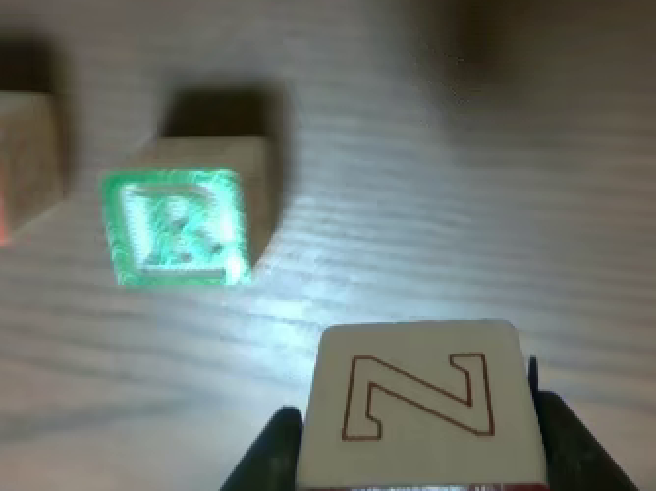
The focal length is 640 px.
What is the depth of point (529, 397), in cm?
8.5
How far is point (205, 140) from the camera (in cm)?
16.3
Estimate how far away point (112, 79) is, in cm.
16.0
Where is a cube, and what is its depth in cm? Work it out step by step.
Pixel: (187, 213)
Edge pixels: (105, 213), (270, 209)
Apparent size = √((270 − 105)² + (213 − 209)²) = 165 px
True size ≈ 3.7 cm
Depth = focal length × true size / apparent size = 640 × 3.7 / 165 = 14.4 cm
